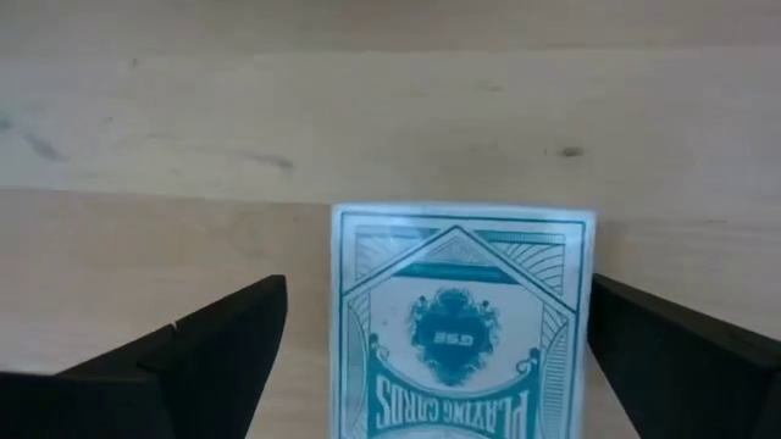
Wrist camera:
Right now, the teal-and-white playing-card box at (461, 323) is 1.7 centimeters from the gripper tips.
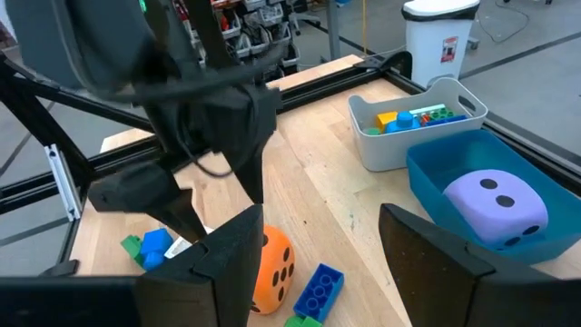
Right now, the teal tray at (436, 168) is 40.7 centimeters from the gripper tips.
